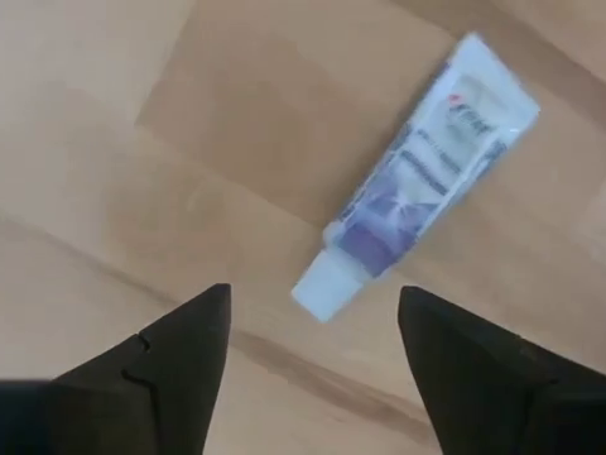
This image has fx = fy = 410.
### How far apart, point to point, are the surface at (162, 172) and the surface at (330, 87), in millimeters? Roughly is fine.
61 millimetres.

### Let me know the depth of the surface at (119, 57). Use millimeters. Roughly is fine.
125 millimetres.

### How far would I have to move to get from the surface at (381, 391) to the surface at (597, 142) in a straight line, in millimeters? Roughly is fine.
116 millimetres.

